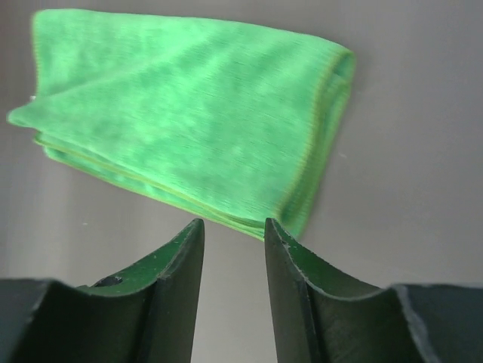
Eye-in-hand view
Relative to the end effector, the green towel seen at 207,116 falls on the left.
